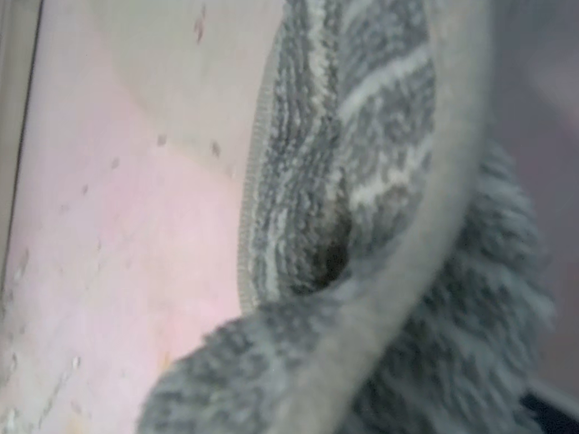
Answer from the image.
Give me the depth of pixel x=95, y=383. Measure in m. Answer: 0.144 m.
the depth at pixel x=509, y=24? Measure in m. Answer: 0.083 m.
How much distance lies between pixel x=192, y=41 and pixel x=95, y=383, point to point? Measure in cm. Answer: 11.9 cm.
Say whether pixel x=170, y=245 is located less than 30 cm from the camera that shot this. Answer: Yes.
